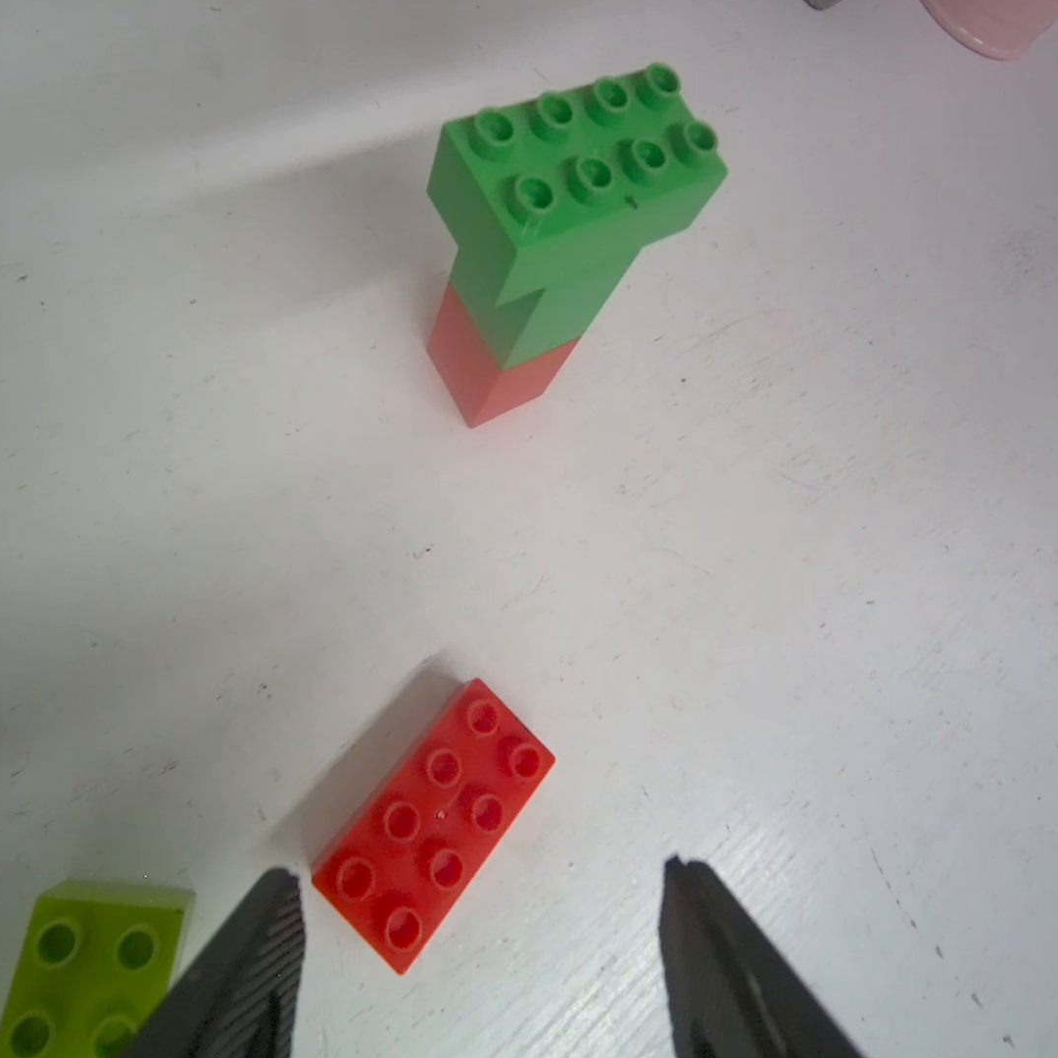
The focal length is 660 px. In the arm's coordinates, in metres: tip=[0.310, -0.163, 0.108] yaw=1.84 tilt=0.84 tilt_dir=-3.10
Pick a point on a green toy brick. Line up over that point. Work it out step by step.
Green toy brick: at (564, 213)
Going straight down, the gripper lands at: (416, 844)
Gap right in the image ≈ 0.016 m
Gap up in the image ≈ 0.120 m
Image right, in the arm's axes = (cos(yaw), sin(yaw)) = (cos(1.84), sin(1.84)) = (-0.266, 0.964)
Image up, in the arm's axes = (-sin(yaw), cos(yaw)) = (-0.964, -0.266)
Move = gap right × image right + gap up × image up = 0.016 × (-0.266, 0.964) + 0.120 × (-0.964, -0.266) = (-0.120, -0.016) m
Target = tip + move = (0.310, -0.163) + (-0.120, -0.016) = (0.190, -0.179) m
Distance to move = √((-0.120)² + (-0.016)²) = 0.121 m
Lined up already (within 0.02 m)? 0.121 ≥ 0.02, so no
